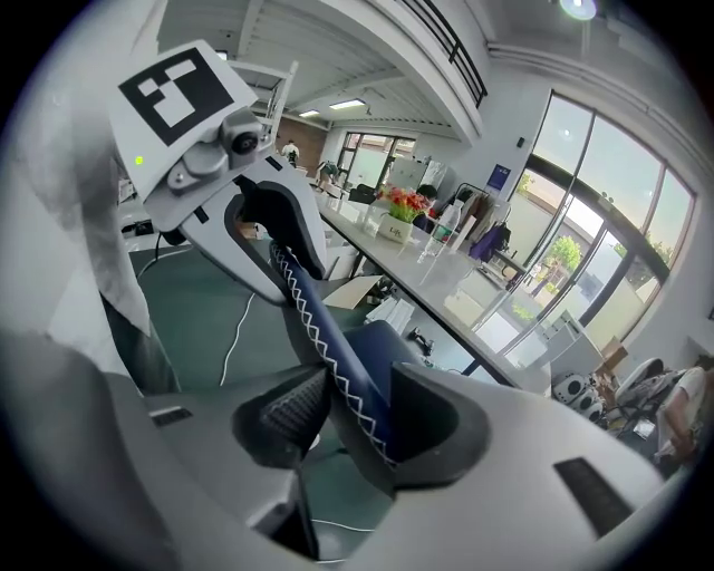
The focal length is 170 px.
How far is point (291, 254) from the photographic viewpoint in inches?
6.10

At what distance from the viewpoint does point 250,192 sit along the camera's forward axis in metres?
0.11

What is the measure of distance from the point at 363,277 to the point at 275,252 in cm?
145.5

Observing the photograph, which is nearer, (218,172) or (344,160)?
(218,172)

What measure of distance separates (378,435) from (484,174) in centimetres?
399.8

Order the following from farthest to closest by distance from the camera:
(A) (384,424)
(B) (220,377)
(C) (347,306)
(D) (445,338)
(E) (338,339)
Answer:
1. (D) (445,338)
2. (C) (347,306)
3. (B) (220,377)
4. (E) (338,339)
5. (A) (384,424)

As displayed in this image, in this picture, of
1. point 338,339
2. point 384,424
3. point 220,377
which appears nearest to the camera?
point 384,424

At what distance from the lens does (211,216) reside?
3.46 inches

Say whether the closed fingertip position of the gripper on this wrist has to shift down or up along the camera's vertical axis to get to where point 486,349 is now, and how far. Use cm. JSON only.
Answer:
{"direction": "down", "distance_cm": 9.6}

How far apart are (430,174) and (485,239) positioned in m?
1.69

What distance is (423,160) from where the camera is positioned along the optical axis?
3.00 m

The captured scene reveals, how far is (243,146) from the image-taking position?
3.15 inches

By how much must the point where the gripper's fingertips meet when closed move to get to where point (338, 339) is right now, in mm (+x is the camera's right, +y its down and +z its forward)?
(-7, -13, 1)

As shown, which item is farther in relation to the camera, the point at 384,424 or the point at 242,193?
the point at 242,193

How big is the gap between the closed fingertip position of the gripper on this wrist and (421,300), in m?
0.30

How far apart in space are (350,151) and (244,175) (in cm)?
682.6

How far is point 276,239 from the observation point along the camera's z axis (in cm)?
16.3

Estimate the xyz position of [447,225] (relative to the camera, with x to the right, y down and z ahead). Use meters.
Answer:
(0.319, -0.193, 0.546)

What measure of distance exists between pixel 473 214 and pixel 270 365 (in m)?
3.41

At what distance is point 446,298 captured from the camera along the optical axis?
1.331ft

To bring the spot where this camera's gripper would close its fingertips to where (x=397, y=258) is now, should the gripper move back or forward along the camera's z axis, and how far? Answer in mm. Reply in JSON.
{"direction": "forward", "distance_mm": 392}

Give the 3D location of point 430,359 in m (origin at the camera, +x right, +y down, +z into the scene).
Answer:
(0.532, 0.599, 1.132)

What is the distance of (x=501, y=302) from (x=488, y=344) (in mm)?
359

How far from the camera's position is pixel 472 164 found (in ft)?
8.48

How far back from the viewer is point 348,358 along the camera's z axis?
0.329ft

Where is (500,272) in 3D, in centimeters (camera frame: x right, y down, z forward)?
(265.5, -13.2, 260.8)

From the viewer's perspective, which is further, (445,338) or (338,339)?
(445,338)
